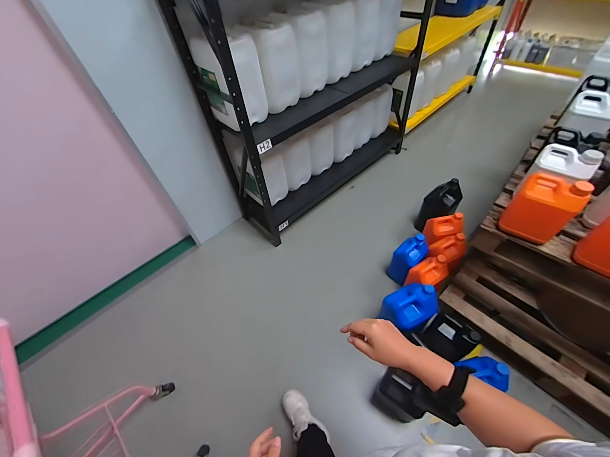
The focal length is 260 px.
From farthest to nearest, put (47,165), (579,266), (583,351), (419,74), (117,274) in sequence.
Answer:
1. (419,74)
2. (117,274)
3. (47,165)
4. (583,351)
5. (579,266)

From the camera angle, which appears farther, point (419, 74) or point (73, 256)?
point (419, 74)

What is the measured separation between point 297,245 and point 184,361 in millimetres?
996

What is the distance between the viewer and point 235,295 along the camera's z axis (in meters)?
1.767

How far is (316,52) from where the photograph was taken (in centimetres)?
148.1

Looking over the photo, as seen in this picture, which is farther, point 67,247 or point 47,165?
point 67,247

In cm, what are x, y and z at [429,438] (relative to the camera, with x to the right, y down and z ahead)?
(54.6, 91.9, 114.5)

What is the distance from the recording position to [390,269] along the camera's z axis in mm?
1614

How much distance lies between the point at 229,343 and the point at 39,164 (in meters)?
1.468

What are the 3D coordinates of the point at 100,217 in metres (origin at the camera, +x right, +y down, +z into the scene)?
(-1.346, -0.073, 1.720)

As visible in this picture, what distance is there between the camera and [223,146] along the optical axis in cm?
164.6

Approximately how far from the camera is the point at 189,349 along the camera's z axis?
151.6 cm

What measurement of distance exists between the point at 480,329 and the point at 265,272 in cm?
129.5

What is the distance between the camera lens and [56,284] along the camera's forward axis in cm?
158.9

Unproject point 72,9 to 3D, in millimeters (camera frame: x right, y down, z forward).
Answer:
(-848, -803, 956)

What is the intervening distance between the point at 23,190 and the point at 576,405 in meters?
2.869

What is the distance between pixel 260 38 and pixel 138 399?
1.754 metres

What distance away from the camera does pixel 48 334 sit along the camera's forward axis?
1.543 meters

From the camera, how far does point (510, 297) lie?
1391 millimetres

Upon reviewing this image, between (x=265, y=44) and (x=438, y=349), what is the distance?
161.9 cm

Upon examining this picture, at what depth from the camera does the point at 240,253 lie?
75.58 inches

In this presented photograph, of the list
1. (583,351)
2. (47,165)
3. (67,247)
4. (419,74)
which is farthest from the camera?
(419,74)

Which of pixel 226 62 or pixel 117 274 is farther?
pixel 117 274
